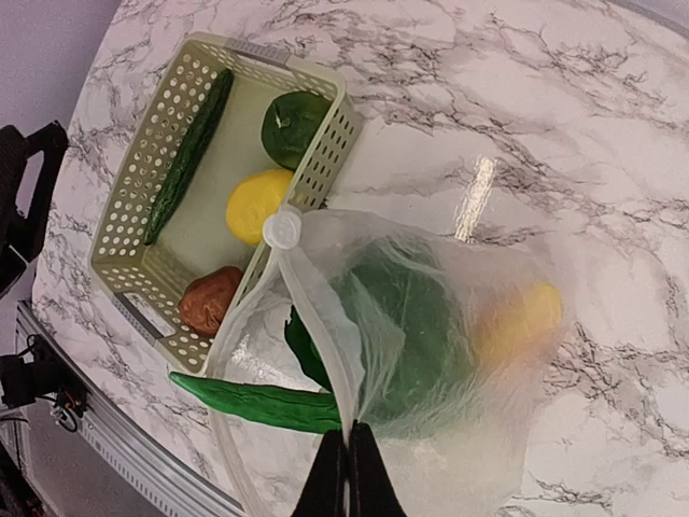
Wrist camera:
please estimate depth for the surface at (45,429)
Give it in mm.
574 mm.
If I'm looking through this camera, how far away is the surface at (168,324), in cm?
36.1 cm.
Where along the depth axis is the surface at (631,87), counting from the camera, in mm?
252 mm.
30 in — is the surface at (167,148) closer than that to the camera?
Yep.
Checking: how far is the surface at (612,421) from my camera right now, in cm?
25.8 cm.
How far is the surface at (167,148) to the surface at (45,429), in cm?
69.0 cm.
